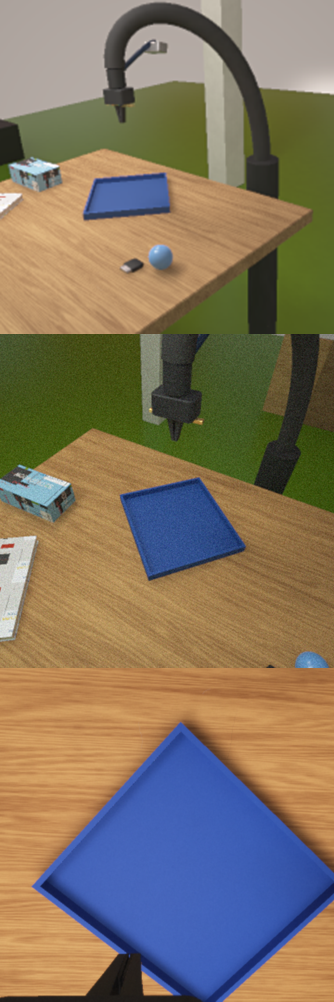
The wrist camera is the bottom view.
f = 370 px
(1) Tell me the distance from the viewpoint to the tray at column 190, row 874. [cm] Use a full sentence.
Solution: The distance between the lens and the tray at column 190, row 874 is 34.5 cm.
(2) What's the front-to-back distance from the point at column 107, row 729 to the point at column 191, row 982, relative to the camera (cm)? Use a full sentence.
Solution: Along the optical axis, the point at column 191, row 982 is offset behind the point at column 107, row 729 by 5.7 cm.
(3) Tell me which of the point at column 222, row 954 and the point at column 294, row 840 sits nearer to the lens. Use a full sentence.
Solution: Comparing the point at column 222, row 954 with the point at column 294, row 840, the nearer to the camera is the point at column 294, row 840.
(4) Checking: how far is the point at column 315, row 766 from my camera right now (cm)? Use a full sentence.
Solution: Relative to the camera, the point at column 315, row 766 sits at a depth of 31.6 cm.
